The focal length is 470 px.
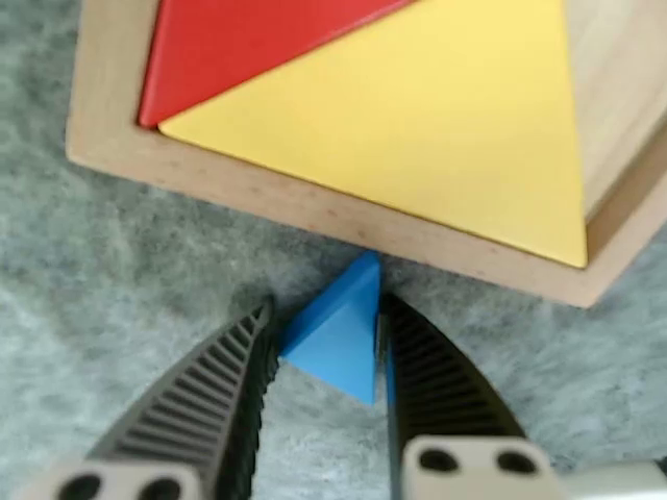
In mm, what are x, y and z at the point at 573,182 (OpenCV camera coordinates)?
(52, -13, 99)

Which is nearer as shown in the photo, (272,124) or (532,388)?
(272,124)

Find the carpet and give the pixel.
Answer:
(105, 292)

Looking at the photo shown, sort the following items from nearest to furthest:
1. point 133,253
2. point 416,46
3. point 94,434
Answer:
point 416,46 → point 133,253 → point 94,434

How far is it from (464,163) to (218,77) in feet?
0.159

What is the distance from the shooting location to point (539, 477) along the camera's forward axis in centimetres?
6.9

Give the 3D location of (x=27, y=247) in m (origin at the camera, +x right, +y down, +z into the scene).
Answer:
(-0.062, 0.000, 0.100)

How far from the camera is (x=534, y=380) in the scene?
0.485ft

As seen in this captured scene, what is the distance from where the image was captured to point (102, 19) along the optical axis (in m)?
0.071

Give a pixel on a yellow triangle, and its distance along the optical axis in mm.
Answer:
[439,125], 87 mm

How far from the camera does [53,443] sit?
140 mm

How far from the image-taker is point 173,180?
0.289ft

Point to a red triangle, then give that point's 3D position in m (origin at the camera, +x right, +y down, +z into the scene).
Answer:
(241, 41), at (-0.013, -0.033, 0.075)

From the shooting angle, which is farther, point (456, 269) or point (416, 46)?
point (456, 269)

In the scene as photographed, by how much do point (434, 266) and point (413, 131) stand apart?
0.033 meters

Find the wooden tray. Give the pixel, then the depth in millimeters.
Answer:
[312,214], 95 millimeters

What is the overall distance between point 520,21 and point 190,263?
79 mm

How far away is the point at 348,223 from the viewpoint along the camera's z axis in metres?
0.098

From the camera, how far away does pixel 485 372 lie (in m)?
0.141

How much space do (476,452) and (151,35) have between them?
81mm

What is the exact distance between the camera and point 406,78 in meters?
0.081
